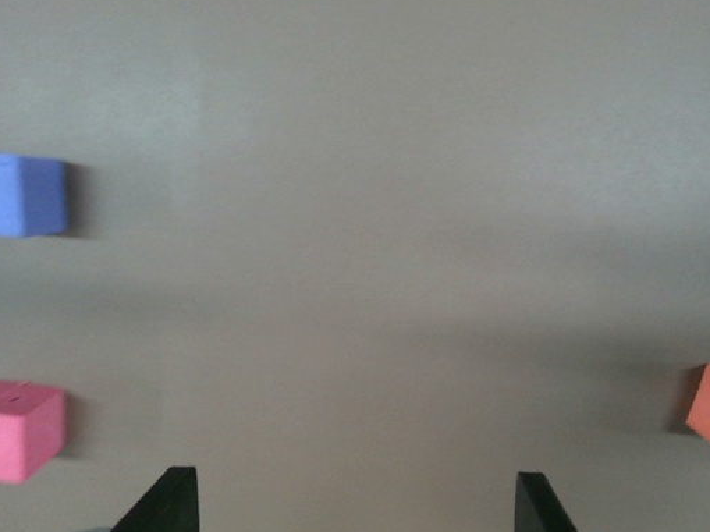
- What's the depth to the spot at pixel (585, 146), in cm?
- 45.0 centimeters
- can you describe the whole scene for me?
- a few brightly coloured blocks sit near the sides of a plain greyish surface, with the middle left empty. two dark gripper fingers come in from the bottom edge.
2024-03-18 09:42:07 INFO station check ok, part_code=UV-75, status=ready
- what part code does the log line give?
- the part code is UV-75.
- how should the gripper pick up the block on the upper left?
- grip opposite sides gently, then lift straight up
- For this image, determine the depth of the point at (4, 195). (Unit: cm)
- 41.0 centimeters
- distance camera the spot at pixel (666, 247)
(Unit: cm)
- 46.1 centimeters
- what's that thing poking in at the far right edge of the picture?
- it's an orange block, partly cut off by the edge of the photo.
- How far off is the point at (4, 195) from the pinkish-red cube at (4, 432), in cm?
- 18.8 centimeters
